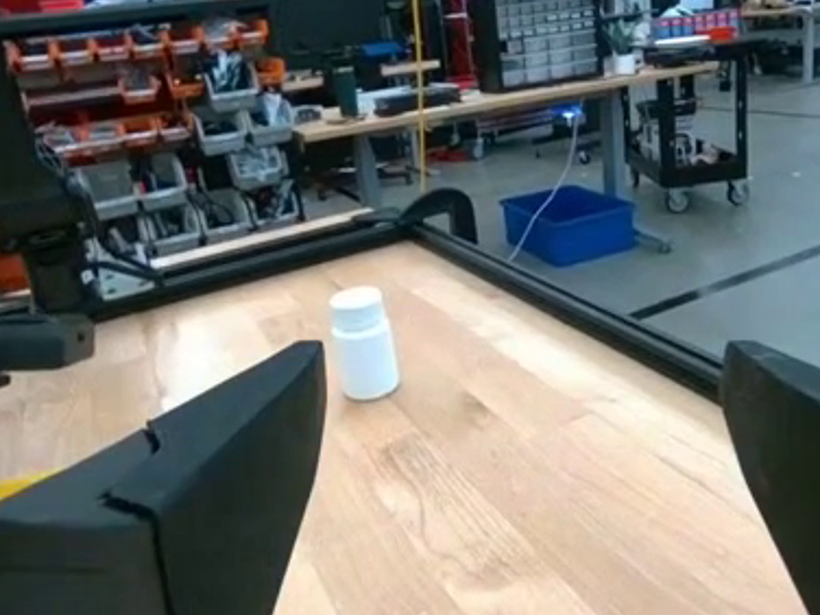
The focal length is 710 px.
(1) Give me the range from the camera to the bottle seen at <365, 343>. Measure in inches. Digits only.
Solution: 18.6
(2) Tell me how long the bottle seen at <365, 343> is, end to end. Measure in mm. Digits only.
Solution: 78
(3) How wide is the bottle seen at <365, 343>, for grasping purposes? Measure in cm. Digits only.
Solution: 3.6
